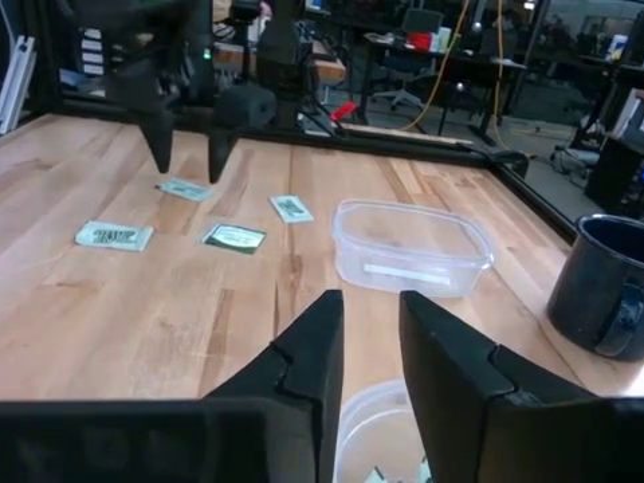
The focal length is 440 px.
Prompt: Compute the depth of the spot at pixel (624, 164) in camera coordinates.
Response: 3055 mm

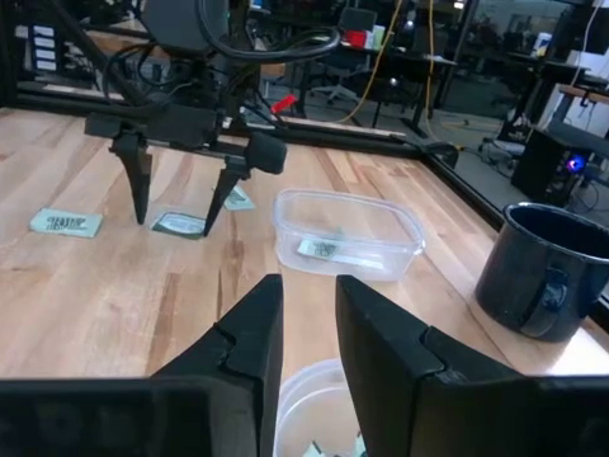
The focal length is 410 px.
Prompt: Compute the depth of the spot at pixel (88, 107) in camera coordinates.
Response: 665 mm

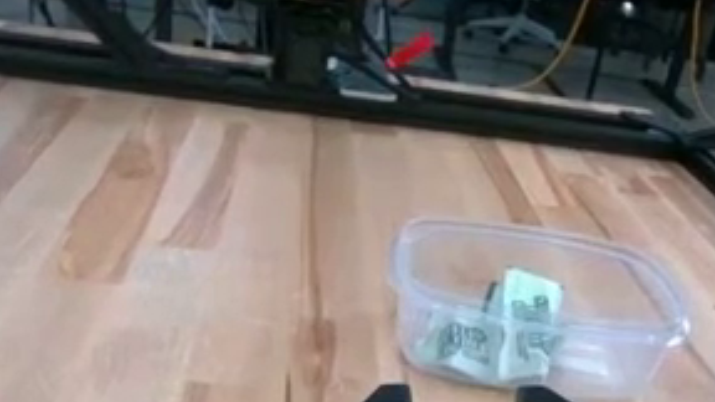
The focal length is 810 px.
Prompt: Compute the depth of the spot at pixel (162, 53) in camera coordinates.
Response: 752 mm

